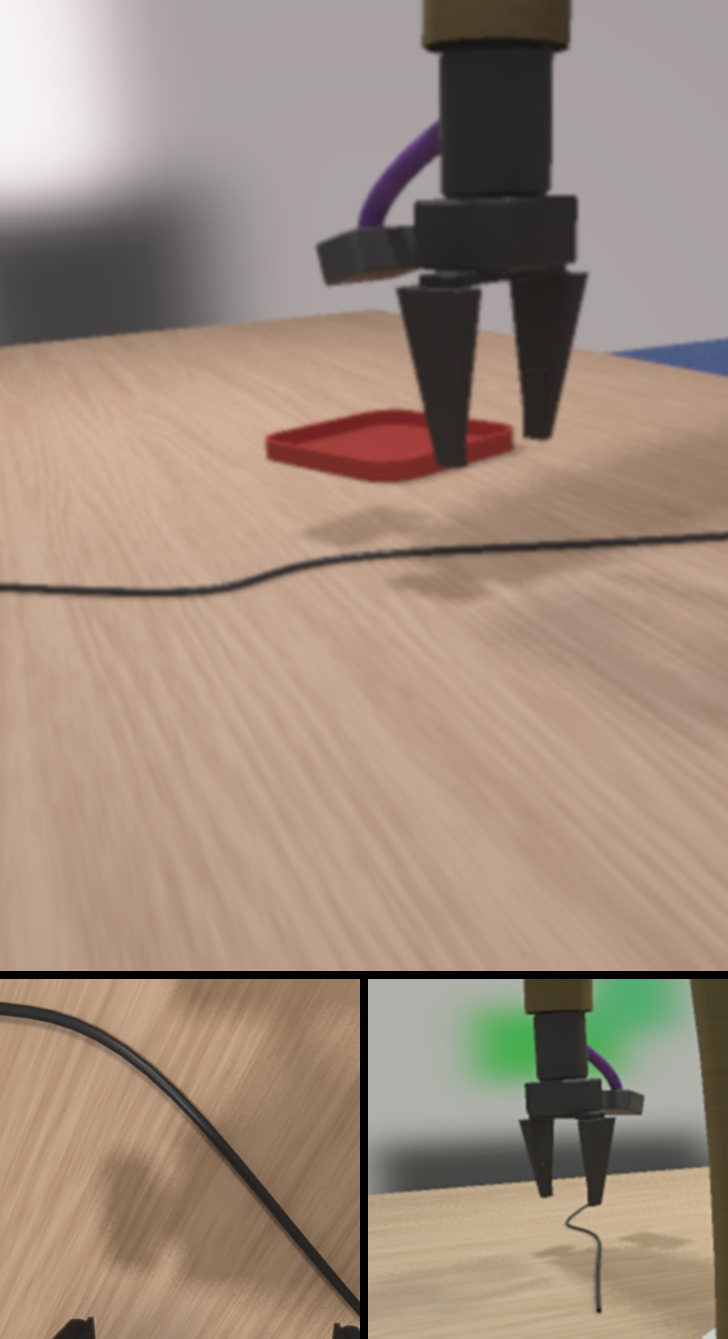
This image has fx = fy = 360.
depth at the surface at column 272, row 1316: 7 inches
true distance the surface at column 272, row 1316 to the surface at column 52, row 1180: 5 inches
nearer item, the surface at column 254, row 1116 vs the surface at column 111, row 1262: the surface at column 254, row 1116
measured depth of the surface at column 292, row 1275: 6 inches
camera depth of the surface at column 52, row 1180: 6 inches
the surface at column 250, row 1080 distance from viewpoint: 6 inches
